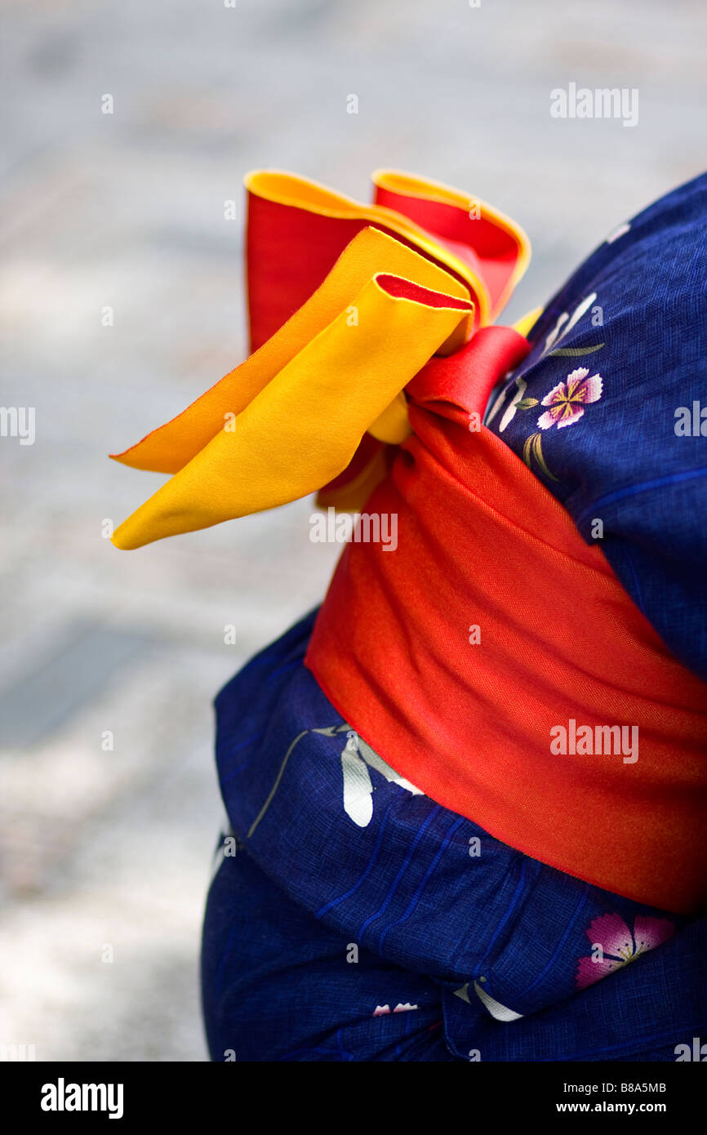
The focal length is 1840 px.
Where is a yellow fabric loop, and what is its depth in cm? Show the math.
Position in the image: (303, 416)
Opposite edges: (126, 549), (450, 296)
Size in pixels = √((450 − 126)² + (549 − 296)²) = 411 px
Actual size ≈ 20.8 cm
Depth = focal length × actual size ÷ size in pixels = 1840 × 20.8 ÷ 411 = 93.1 cm
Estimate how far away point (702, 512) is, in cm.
82.9
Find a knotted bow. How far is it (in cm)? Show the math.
Position in the image: (336, 349)
Opposite edges: (139, 546), (476, 202)
Size in pixels = √((476 − 139)² + (546 − 202)²) = 482 px
Actual size ≈ 25.1 cm
Depth = focal length × actual size ÷ size in pixels = 1840 × 25.1 ÷ 482 = 95.8 cm
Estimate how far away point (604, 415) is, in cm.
89.1
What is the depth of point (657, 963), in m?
0.95
